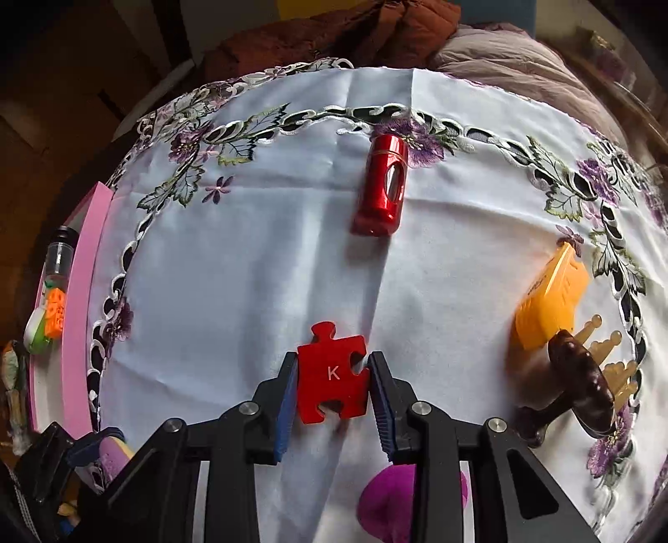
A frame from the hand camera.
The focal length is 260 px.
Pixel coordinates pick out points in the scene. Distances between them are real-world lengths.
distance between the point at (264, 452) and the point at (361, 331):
7.9 centimetres
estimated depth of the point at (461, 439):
6.6 centimetres
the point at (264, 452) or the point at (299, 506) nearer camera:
the point at (264, 452)
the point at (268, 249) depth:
15.2 centimetres
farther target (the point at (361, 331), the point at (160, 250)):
the point at (160, 250)
